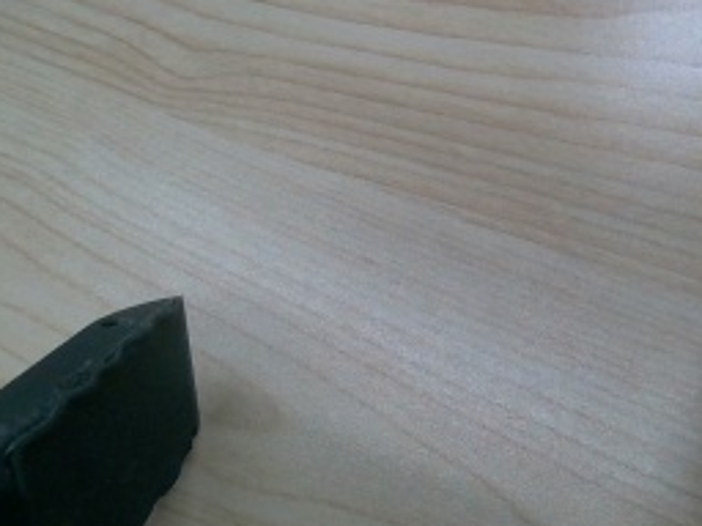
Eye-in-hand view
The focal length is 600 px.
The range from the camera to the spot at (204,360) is one hundred seven millimetres.
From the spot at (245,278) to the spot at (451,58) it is sixty-seven millimetres.
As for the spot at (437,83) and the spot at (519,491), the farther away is the spot at (437,83).
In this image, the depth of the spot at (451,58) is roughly one hundred thirty-three millimetres.
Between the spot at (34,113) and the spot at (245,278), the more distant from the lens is the spot at (34,113).
